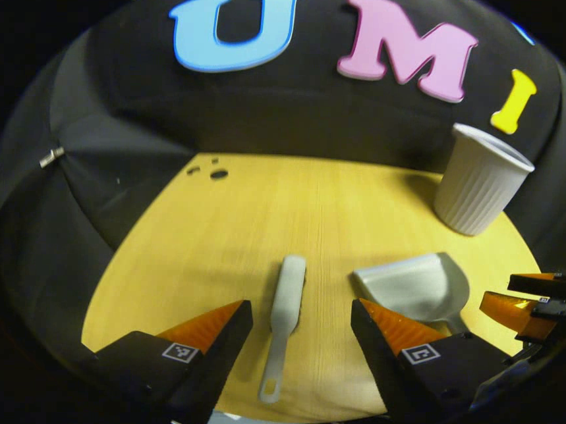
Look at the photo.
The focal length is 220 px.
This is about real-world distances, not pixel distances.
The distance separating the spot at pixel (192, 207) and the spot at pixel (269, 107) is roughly 348 mm.
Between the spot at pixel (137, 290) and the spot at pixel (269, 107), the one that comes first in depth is the spot at pixel (137, 290).
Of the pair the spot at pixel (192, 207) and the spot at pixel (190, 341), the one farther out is the spot at pixel (192, 207).
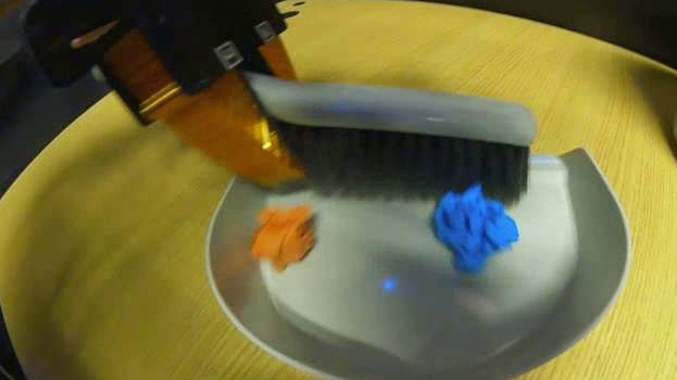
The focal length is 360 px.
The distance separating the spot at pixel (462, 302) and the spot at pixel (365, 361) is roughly 53 mm.
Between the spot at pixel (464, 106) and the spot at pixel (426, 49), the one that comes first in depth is the spot at pixel (464, 106).
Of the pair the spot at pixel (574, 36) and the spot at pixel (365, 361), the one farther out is the spot at pixel (574, 36).
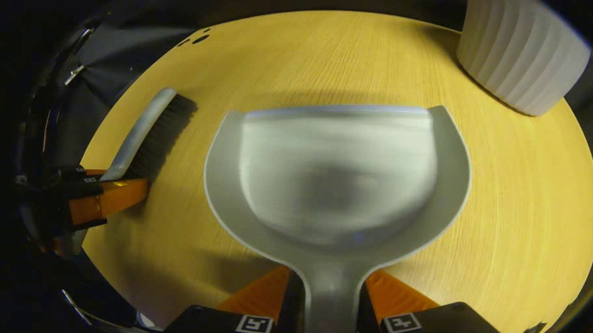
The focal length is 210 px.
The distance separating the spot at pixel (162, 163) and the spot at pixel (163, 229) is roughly 91 mm.
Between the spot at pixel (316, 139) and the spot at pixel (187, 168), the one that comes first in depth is the spot at pixel (316, 139).
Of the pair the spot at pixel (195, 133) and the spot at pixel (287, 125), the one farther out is the spot at pixel (195, 133).
